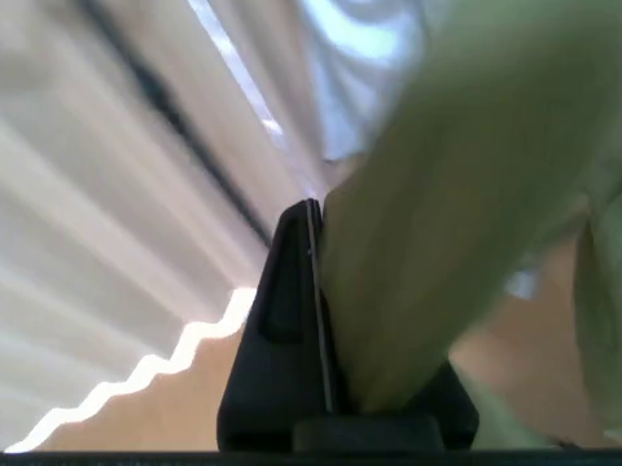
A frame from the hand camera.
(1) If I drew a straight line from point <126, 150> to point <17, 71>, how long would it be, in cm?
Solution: approx 19.2 cm
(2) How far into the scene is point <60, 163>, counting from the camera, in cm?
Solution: 68.1 cm.
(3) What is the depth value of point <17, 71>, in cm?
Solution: About 57.3 cm.
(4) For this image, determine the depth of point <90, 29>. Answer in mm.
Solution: Approximately 580 mm.
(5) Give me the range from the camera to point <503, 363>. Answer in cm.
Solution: The camera is 87.1 cm from point <503, 363>.
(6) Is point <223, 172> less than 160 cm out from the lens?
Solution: Yes.
